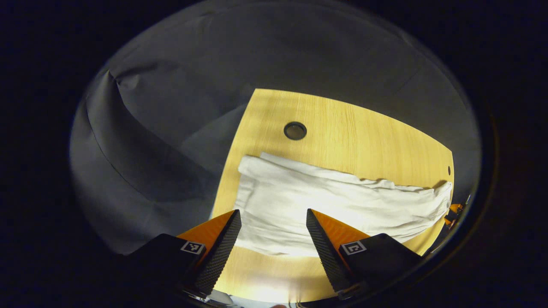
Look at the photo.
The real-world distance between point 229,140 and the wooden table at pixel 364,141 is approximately 49.1 centimeters.
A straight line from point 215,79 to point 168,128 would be 22.0 centimeters long.
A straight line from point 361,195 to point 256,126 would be 31.7 centimeters long.
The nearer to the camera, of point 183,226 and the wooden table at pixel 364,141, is the wooden table at pixel 364,141.
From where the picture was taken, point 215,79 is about 30.2 centimeters away.
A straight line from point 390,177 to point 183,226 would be 96.3 centimeters long.
